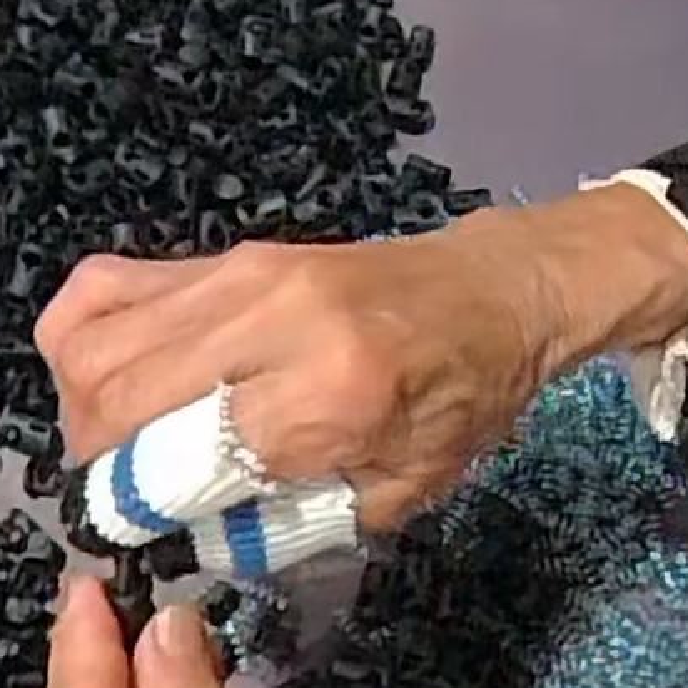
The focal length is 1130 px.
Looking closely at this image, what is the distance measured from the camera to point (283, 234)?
44.2 centimetres

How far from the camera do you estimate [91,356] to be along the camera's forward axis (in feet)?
0.825

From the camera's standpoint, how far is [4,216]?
43.3 cm

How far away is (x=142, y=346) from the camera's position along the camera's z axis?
25.0 centimetres

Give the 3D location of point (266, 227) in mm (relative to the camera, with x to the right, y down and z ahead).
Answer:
(-30, -46, 440)

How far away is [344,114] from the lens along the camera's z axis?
1.596 feet

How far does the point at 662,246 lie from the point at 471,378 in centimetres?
7.9

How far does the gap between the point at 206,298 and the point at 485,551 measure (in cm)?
18.1

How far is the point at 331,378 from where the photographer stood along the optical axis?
0.227 metres

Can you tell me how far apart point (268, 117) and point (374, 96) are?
5.8 cm

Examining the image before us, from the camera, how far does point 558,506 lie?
40.2cm

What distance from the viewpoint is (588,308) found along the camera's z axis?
280mm

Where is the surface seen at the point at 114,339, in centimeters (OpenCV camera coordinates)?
(-5.1, -0.1, 25.2)

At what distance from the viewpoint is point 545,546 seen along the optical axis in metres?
0.397

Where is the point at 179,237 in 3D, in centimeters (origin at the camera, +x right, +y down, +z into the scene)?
(-6.4, -4.2, 43.8)

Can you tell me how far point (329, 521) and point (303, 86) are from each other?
0.279 meters
